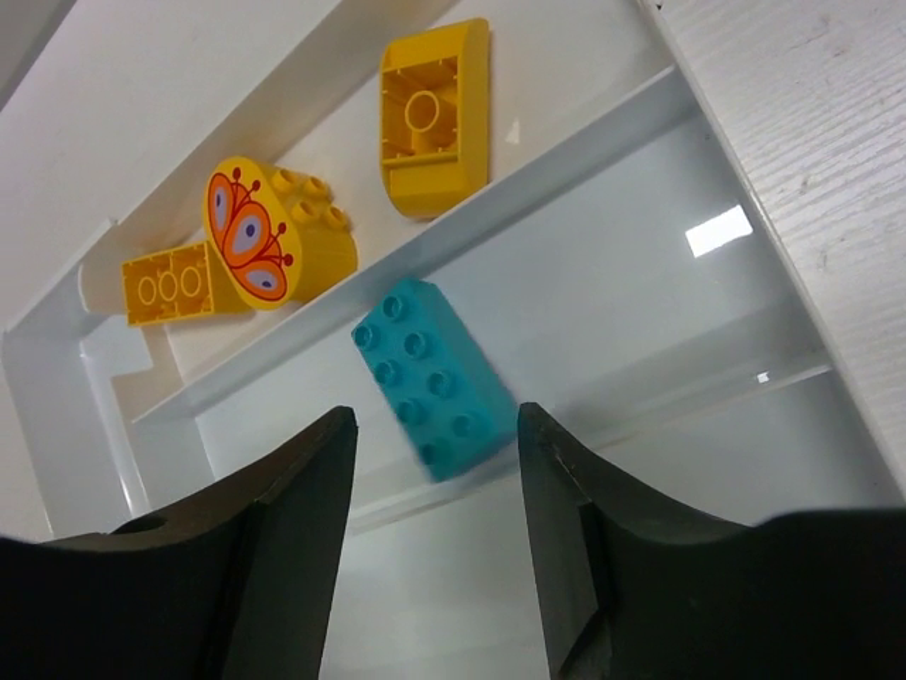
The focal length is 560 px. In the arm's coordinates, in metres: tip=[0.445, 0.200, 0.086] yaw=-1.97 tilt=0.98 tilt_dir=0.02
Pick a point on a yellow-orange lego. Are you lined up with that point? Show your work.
Yellow-orange lego: at (435, 70)
Where the gripper would land if lowered vertically: (494, 402)
Offset right in the image ≈ -0.015 m
Offset up in the image ≈ 0.105 m
Image right, in the arm's axes = (cos(yaw), sin(yaw)) = (cos(-1.97), sin(-1.97)) = (-0.389, -0.921)
Image up, in the arm's axes = (-sin(yaw), cos(yaw)) = (0.921, -0.389)
Move = offset right × image right + offset up × image up = -0.015 × (-0.389, -0.921) + 0.105 × (0.921, -0.389) = (0.103, -0.027) m
Goal = tip + move = (0.445, 0.200) + (0.103, -0.027) = (0.548, 0.173) m
Distance to move = √(0.103² + (-0.027)²) = 0.106 m
Lined up (within 0.02 m)? 0.106 ≥ 0.02, so no
